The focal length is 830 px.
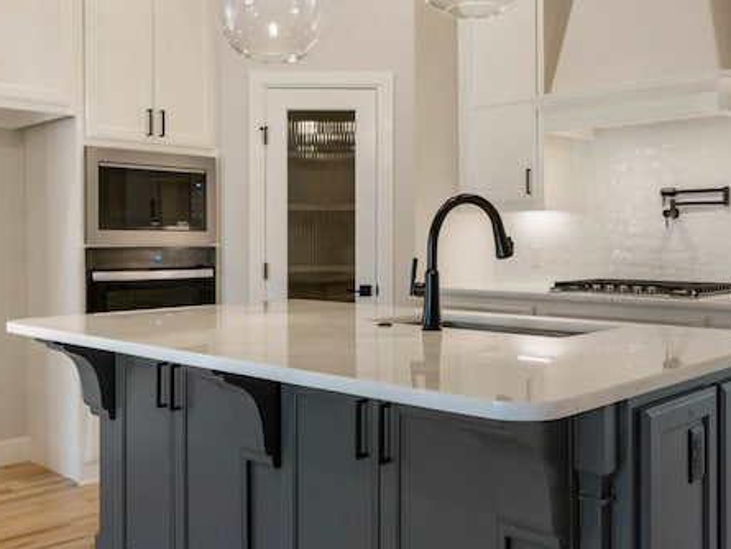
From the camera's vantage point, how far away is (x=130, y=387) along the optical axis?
274 cm

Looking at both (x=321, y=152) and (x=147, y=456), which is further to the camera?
(x=321, y=152)

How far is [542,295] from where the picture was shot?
422cm

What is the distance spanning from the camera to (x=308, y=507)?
218 centimetres

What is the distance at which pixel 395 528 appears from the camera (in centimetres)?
200

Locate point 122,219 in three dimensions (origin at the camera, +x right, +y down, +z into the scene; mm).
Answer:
(-1288, -292, 4407)

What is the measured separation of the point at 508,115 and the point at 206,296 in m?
1.99

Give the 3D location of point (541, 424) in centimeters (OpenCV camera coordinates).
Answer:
(33, 29, 159)

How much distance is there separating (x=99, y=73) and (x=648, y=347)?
10.8ft

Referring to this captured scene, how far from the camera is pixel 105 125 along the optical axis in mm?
4308

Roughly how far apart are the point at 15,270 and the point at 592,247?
3.25 m

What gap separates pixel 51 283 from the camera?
4453 millimetres

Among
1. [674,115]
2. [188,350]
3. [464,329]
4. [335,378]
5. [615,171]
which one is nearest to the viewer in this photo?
[335,378]

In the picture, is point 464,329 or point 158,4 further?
point 158,4

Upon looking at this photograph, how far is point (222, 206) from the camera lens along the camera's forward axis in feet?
15.8

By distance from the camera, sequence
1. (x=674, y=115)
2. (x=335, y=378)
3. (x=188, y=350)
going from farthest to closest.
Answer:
(x=674, y=115) > (x=188, y=350) > (x=335, y=378)

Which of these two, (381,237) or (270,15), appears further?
(381,237)

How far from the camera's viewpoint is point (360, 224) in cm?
474

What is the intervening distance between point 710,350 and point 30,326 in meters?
1.95

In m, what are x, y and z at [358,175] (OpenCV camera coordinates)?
(-0.04, -0.57, 4.73)

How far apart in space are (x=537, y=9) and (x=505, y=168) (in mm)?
874

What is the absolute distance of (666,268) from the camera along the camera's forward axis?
173 inches

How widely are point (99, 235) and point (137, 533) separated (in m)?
1.98
